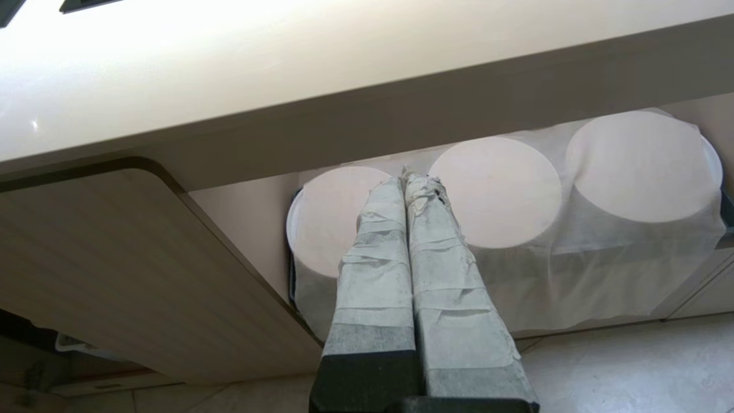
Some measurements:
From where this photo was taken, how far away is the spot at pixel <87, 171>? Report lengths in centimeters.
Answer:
Around 40.2 centimeters.
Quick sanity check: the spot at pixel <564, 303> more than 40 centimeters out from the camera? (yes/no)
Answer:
yes
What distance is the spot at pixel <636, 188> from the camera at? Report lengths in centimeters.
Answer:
The camera is 70.9 centimeters from the spot at pixel <636, 188>.
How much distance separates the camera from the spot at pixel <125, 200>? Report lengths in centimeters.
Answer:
It's 43.6 centimeters away.
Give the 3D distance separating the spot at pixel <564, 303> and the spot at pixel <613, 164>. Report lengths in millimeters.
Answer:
Looks like 275 millimeters.
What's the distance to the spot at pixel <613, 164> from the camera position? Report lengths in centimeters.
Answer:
Roughly 73.8 centimeters from the viewpoint.
